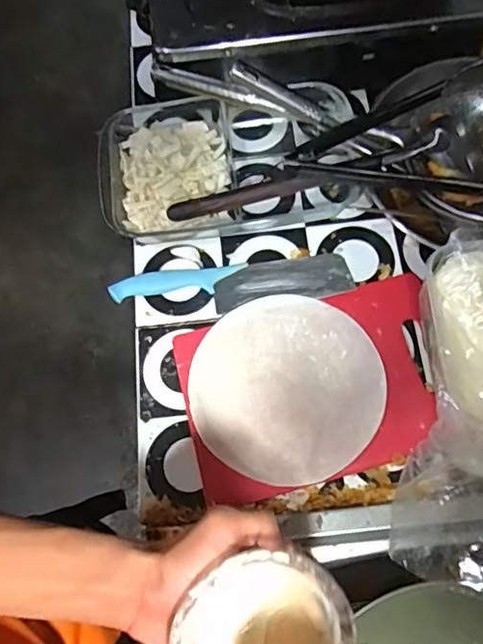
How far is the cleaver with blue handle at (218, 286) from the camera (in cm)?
59.3
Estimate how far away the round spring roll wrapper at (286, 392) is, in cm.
55.1
